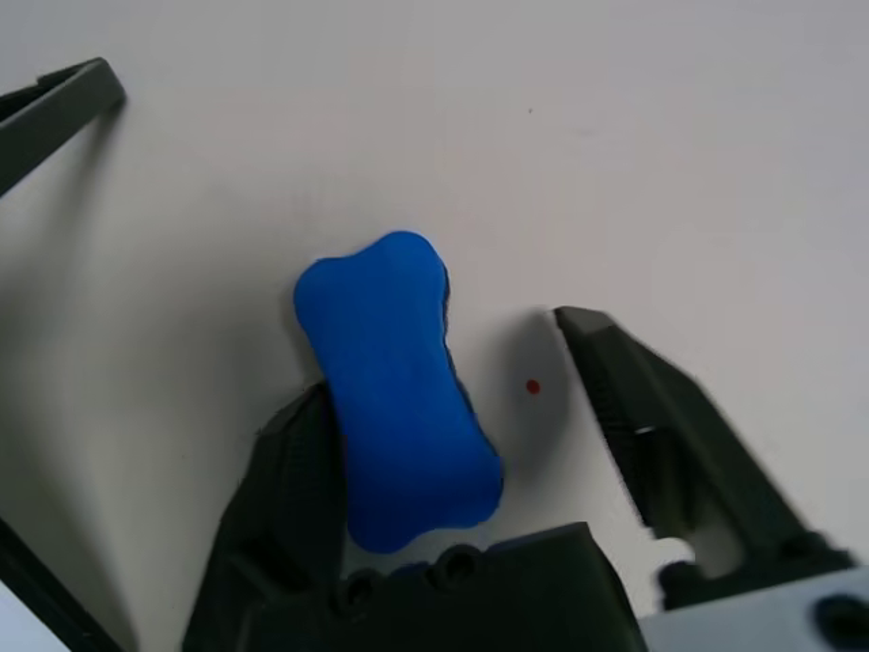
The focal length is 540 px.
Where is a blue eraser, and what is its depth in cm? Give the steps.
Location: (395, 387)
Edges: (356, 252), (434, 528)
Apparent span = √((434 - 356)² + (528 - 252)²) = 287 px
Physical span ≈ 7.1 cm
Depth = focal length × physical span / apparent span = 540 × 7.1 / 287 = 13.4 cm
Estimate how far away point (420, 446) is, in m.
0.130
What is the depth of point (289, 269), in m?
0.140
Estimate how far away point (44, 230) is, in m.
0.137
